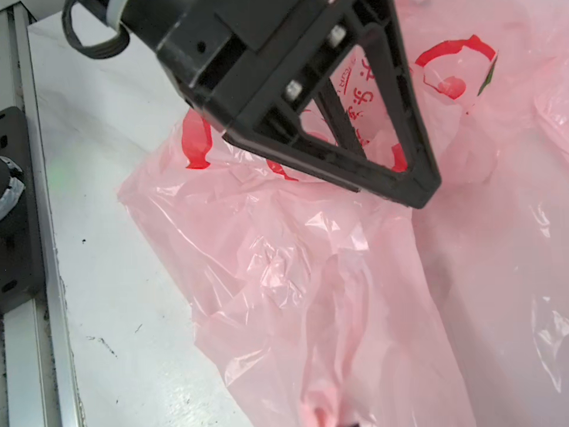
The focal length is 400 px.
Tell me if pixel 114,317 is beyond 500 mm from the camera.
no

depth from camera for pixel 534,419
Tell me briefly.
It's 180 mm away.

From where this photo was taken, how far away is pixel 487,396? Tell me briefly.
Depth: 190 mm.

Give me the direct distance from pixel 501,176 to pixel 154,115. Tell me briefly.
Close to 284 mm.

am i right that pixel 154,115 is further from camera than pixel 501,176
yes

